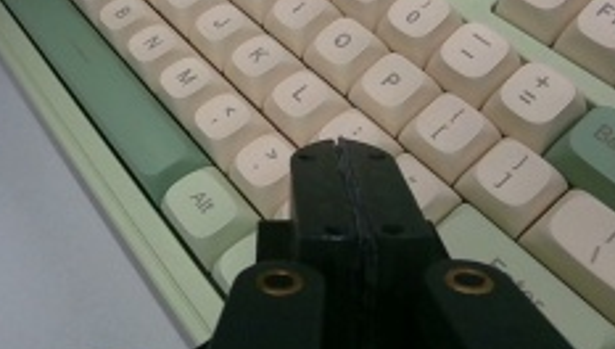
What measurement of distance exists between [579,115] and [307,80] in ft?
0.217

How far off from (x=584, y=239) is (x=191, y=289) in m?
0.085

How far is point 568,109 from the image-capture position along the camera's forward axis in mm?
131

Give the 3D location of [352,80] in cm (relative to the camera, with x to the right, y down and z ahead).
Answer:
(1.2, -2.5, 15.1)

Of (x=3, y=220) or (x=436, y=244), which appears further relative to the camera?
(x=3, y=220)

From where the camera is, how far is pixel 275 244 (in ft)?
0.271

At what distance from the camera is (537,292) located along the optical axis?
4.59 inches

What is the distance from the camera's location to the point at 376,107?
5.69 inches

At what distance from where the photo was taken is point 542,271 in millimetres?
119

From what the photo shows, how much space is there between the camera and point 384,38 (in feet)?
0.511

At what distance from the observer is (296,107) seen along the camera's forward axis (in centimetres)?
14.7

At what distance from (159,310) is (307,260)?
0.094 m

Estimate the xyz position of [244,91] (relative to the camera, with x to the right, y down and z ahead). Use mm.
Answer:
(-18, -23, 158)

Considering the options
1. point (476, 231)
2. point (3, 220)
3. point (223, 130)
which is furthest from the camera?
point (3, 220)

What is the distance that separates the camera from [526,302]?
0.066 m

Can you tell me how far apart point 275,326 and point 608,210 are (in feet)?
0.285

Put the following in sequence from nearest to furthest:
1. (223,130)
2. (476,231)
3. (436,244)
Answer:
(436,244)
(476,231)
(223,130)

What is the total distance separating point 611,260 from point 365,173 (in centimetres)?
5.8

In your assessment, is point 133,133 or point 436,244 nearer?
point 436,244

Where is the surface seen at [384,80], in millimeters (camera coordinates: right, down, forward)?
(19, -24, 146)

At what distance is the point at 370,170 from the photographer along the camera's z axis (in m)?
0.093

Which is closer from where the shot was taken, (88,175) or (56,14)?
(88,175)

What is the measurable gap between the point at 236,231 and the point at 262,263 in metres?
0.062
